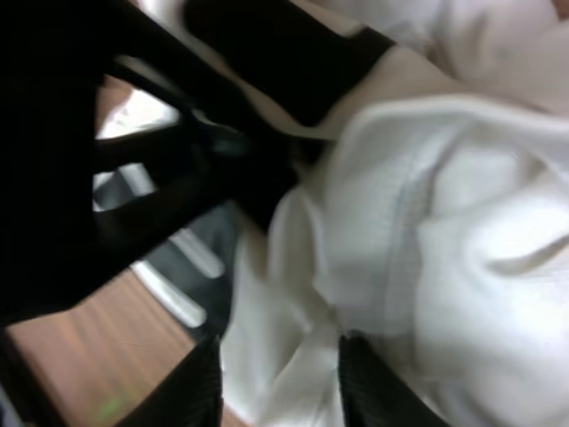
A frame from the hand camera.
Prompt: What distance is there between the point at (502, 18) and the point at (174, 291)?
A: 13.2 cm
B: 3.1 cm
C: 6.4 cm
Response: A: 13.2 cm

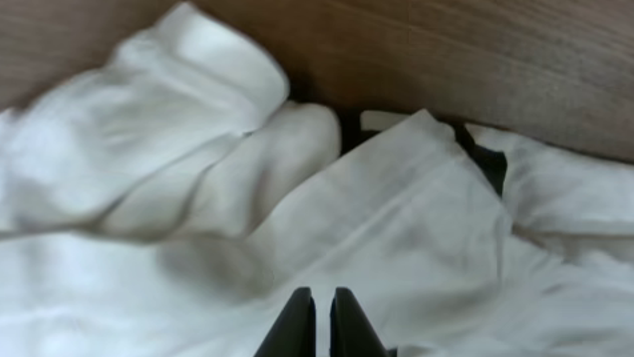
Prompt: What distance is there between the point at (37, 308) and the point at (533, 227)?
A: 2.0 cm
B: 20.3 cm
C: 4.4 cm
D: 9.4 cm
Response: B: 20.3 cm

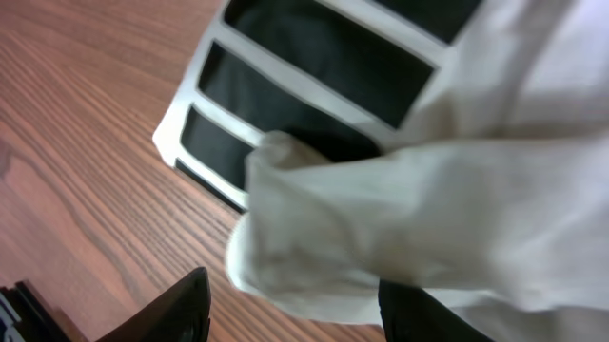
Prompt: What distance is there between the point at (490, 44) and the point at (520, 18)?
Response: 0.8 cm

